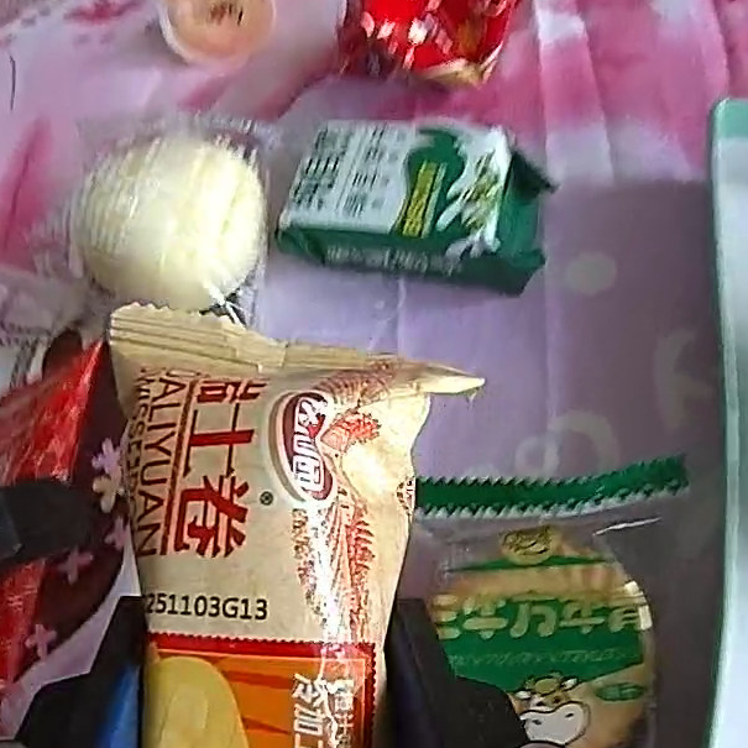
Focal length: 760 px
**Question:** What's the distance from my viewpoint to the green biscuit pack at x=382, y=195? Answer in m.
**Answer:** 0.198m or so.

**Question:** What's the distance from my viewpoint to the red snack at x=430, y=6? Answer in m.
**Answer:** 0.213m or so.

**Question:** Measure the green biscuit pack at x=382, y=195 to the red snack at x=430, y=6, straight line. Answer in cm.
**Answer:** Straight line: 7.6cm.

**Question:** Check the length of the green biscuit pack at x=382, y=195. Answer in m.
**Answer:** Around 0.071m long.

